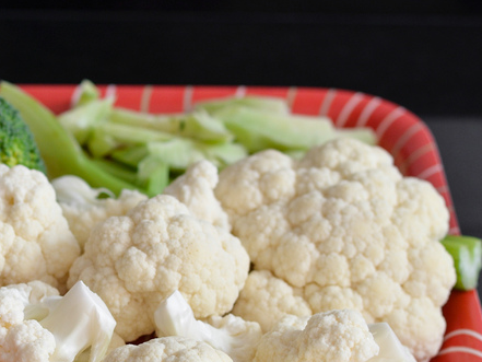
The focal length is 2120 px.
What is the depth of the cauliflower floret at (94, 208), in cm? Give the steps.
Edges: (80, 247), (147, 195)
Real span ≈ 3.3 cm
Span in pixels = √((147 - 80)² + (247 - 195)²) = 85 px
Distance from the camera = focal length · real span / span in pixels = 2120 · 3.3 / 85 = 82.3 cm
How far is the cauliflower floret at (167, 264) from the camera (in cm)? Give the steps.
Edges: (97, 225), (230, 311)
Real span ≈ 6.0 cm
Span in pixels = √((230 - 97)² + (311 - 225)²) = 158 px
Distance from the camera = focal length · real span / span in pixels = 2120 · 6.0 / 158 = 80.5 cm
